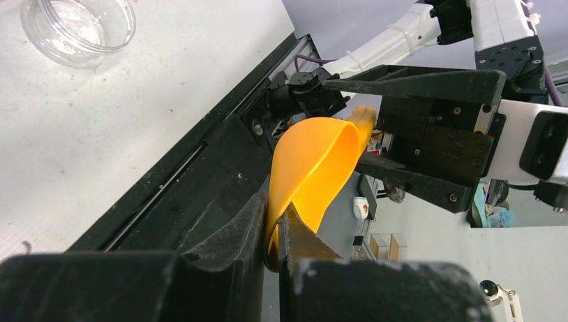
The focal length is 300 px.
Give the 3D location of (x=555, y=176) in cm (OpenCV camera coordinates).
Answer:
(16.1, 0.9, 17.7)

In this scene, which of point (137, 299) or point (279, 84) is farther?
point (279, 84)

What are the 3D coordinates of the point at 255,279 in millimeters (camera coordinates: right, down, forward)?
(-9, 36, 90)

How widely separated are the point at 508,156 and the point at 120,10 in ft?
1.46

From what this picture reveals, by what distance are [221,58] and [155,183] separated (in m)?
0.25

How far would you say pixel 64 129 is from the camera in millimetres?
307

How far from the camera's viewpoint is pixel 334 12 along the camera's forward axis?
2.434 feet

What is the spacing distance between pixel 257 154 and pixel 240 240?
474mm

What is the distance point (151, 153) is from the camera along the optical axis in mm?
383

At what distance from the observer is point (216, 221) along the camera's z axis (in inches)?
17.59

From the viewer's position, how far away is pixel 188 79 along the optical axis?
17.86 inches

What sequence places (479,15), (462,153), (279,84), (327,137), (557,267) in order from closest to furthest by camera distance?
(327,137), (462,153), (479,15), (279,84), (557,267)

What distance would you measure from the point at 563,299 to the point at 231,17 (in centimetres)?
219.9

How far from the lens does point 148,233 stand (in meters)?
0.36

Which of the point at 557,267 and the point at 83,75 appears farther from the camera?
the point at 557,267

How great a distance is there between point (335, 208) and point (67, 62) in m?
0.64

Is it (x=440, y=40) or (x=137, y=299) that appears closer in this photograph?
(x=137, y=299)

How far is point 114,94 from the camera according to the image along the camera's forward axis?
0.36m

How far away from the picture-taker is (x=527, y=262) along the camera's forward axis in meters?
1.81

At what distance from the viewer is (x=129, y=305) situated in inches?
1.18

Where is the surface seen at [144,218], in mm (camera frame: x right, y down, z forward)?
(-169, 70, 361)

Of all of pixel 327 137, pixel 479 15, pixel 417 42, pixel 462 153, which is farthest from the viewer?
pixel 417 42

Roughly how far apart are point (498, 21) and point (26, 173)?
547mm
